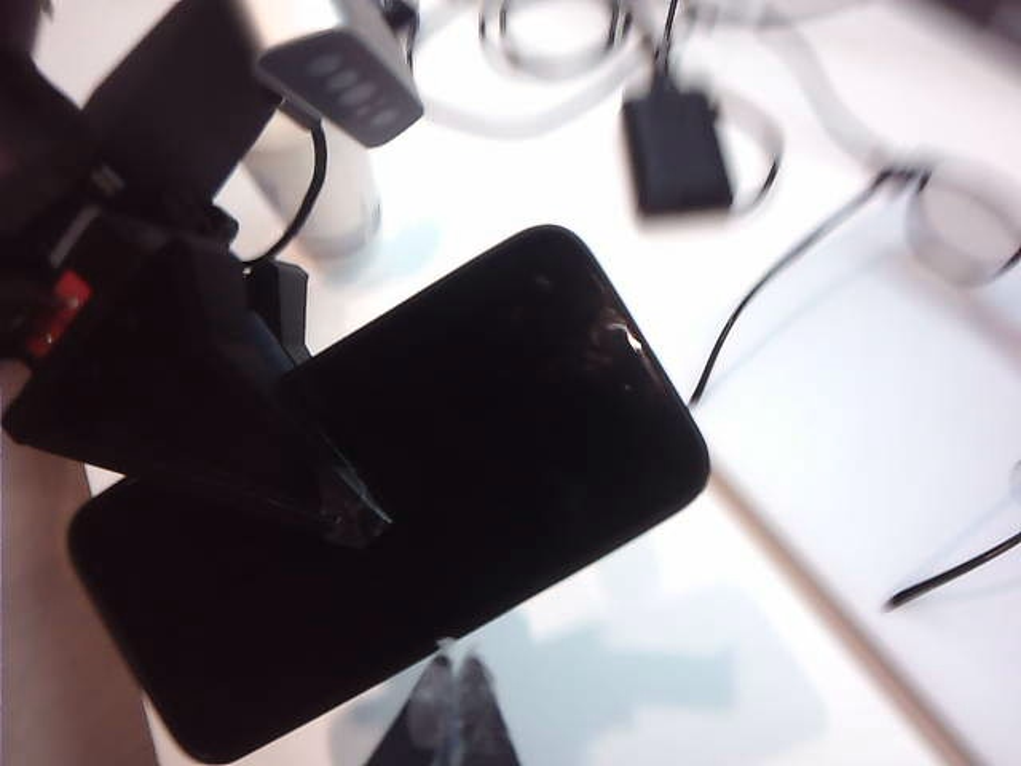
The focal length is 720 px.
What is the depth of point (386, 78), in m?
0.182
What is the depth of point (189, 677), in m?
0.170
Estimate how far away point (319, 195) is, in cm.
37.5
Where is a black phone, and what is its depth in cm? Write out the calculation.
Position in the image: (504, 410)
Endpoints: (125, 653), (646, 343)
Apparent size = sqrt((646 - 125)**2 + (653 - 343)**2) = 606 px
Physical size ~ 14.1 cm
Distance from the camera = focal length * physical size / apparent size = 720 * 14.1 / 606 = 16.8 cm
